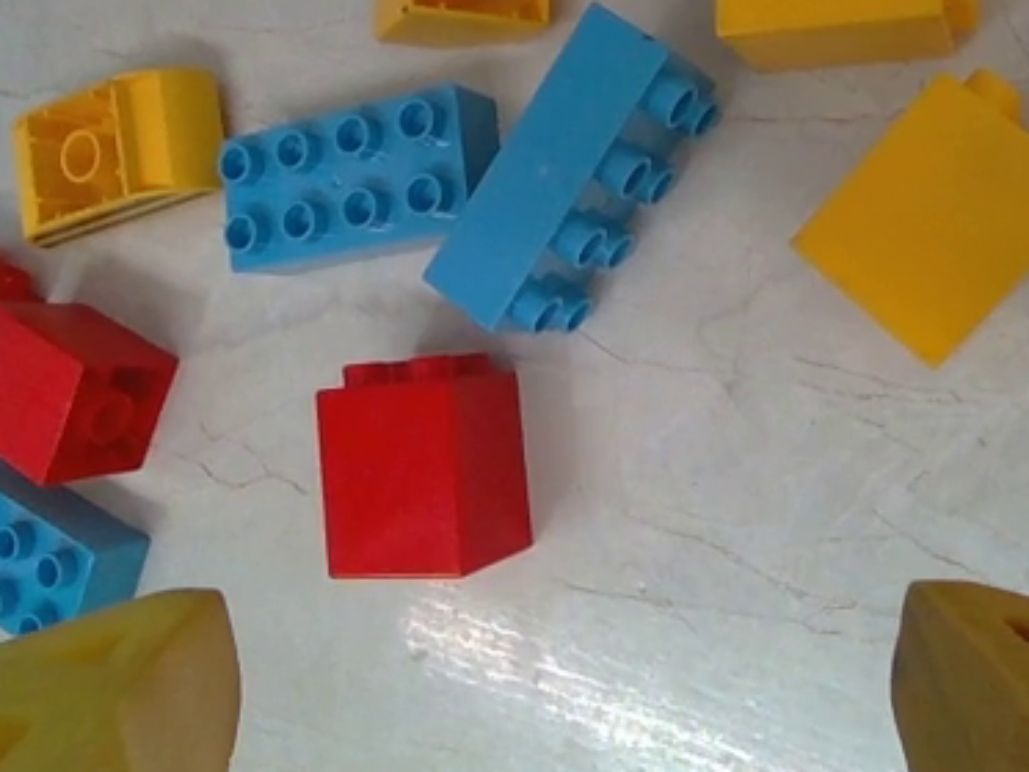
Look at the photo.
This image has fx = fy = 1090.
Looking at the picture, what's the actual width of the red brick near x=423, y=461? (Unit: inches)
around 1.7 inches
Guess how far the red brick near x=423, y=461 is from the lens. (Unit: inches)
around 8.4 inches
